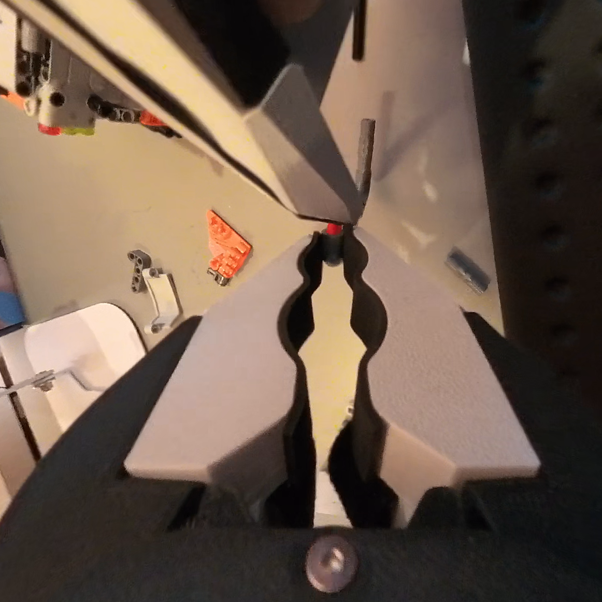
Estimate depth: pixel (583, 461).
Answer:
Estimated at 2.5 inches.
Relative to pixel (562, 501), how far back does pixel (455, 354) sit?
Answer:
About 0.9 inches.
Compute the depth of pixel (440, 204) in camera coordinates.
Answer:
It's 7.9 inches away.
